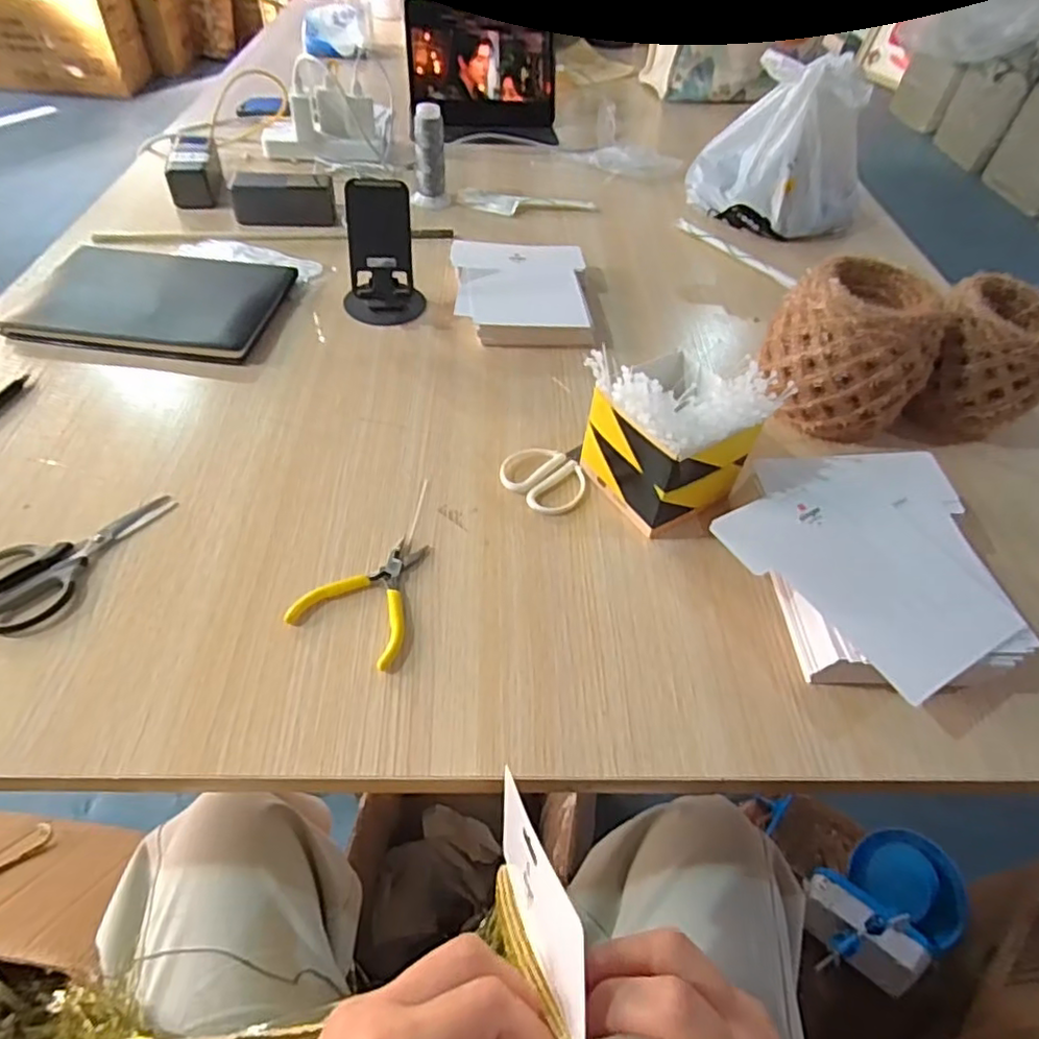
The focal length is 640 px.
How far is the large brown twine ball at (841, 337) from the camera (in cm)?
64.4
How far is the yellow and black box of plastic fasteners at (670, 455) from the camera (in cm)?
54.4
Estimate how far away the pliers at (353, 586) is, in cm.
49.6
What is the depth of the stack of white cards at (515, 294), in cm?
77.7
